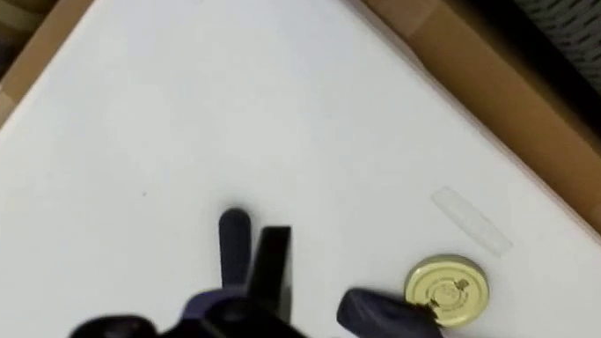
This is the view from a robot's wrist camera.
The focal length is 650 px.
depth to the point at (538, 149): 19.0 in
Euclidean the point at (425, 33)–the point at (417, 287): 7.7 in
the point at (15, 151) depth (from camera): 19.6 in
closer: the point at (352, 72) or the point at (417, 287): The point at (352, 72)
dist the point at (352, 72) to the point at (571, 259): 8.8 in
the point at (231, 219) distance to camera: 18.9 in
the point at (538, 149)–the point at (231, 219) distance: 9.4 in
